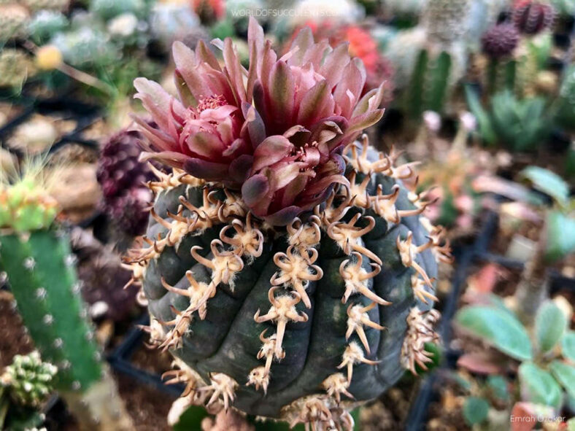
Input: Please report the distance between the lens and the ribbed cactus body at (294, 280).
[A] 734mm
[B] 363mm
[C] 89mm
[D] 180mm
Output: D
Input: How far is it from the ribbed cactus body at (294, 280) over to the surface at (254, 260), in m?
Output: 0.012m
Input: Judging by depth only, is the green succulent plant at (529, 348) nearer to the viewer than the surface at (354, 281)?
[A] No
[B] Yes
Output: A
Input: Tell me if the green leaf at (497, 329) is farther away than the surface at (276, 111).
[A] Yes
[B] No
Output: A
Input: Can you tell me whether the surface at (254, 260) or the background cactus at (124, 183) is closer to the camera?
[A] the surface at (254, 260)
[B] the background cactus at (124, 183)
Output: A
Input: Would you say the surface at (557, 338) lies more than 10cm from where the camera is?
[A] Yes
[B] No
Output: A
